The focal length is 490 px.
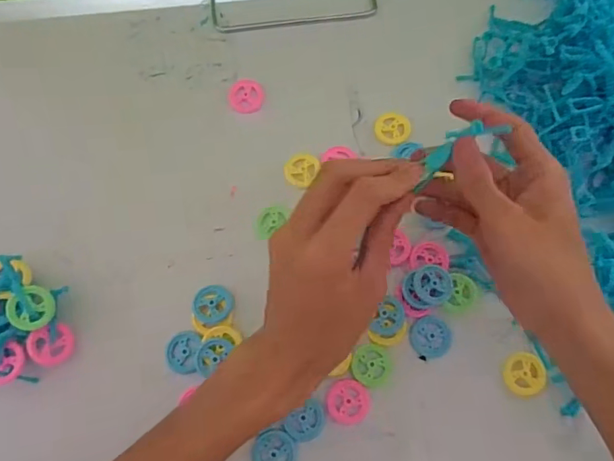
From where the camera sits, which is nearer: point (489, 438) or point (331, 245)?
point (331, 245)

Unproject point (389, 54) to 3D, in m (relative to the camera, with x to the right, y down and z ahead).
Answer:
(0.077, -0.164, 0.455)

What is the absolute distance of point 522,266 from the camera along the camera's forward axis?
26.6 centimetres

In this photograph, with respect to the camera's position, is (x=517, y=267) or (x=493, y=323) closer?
(x=517, y=267)

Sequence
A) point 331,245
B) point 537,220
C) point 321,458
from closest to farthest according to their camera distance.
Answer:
point 331,245
point 537,220
point 321,458

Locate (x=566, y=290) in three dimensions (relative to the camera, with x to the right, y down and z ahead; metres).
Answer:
(0.138, 0.032, 0.259)

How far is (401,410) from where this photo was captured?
34.9cm

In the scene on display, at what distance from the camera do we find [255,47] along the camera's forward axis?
43.3 cm

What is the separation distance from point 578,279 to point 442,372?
0.130 m

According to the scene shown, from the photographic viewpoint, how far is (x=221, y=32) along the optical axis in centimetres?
43.5

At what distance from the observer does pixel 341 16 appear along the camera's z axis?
0.447m

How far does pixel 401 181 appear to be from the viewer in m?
0.255

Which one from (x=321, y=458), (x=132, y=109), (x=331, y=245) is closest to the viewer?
(x=331, y=245)

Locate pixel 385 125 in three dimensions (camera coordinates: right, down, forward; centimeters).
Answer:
(6.6, -8.8, 40.8)

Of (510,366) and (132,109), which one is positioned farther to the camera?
(132,109)

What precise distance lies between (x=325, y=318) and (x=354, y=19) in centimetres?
31.6

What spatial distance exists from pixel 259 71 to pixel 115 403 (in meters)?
0.304

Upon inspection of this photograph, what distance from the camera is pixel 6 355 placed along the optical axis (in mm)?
340

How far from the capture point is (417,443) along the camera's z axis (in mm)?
344

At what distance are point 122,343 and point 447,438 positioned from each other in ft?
0.871

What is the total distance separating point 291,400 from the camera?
27.1 cm

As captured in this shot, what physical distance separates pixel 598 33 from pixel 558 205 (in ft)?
0.594

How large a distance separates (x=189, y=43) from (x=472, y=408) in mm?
378
